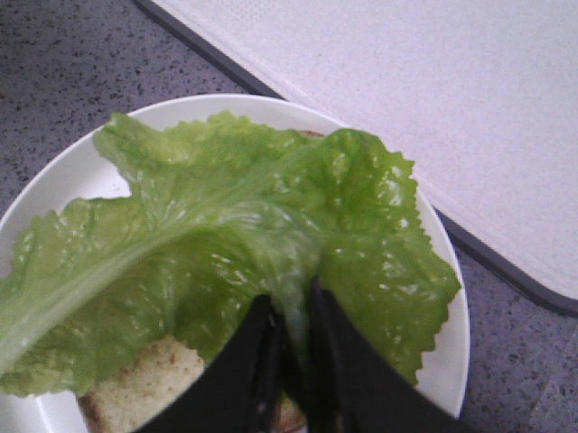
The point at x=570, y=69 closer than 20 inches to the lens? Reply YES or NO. YES
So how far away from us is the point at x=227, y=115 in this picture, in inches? 6.2 inches
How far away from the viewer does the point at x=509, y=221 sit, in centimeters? 20.6 centimeters
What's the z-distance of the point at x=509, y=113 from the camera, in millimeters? 231 millimeters
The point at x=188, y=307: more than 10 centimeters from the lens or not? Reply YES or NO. YES
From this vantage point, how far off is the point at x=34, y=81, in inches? 8.9 inches
